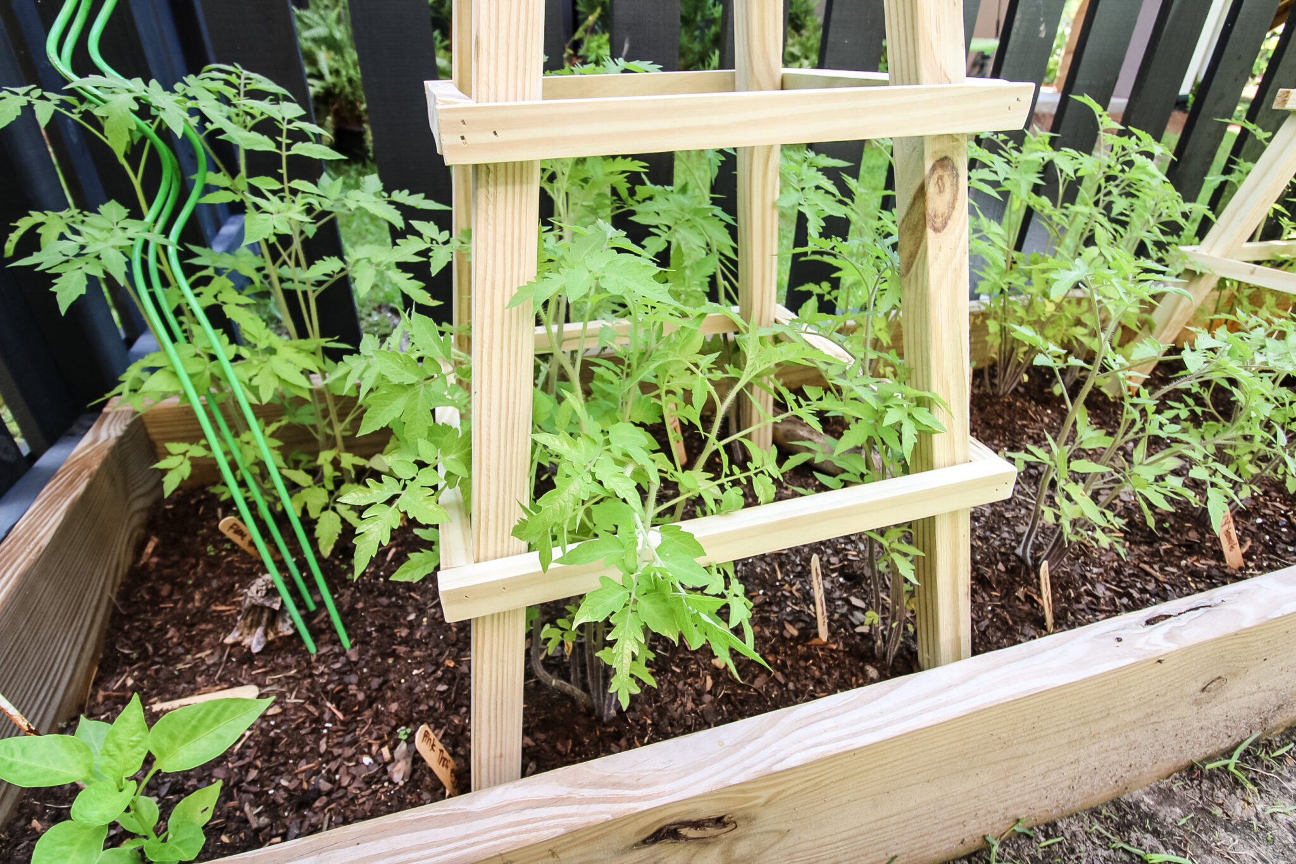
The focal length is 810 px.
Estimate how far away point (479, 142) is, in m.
0.506
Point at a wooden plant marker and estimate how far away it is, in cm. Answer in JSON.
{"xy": [209, 695], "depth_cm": 83.0}
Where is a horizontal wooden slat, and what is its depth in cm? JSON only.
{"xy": [717, 121], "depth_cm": 55.2}
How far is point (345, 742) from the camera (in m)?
0.796
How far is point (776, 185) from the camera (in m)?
0.886
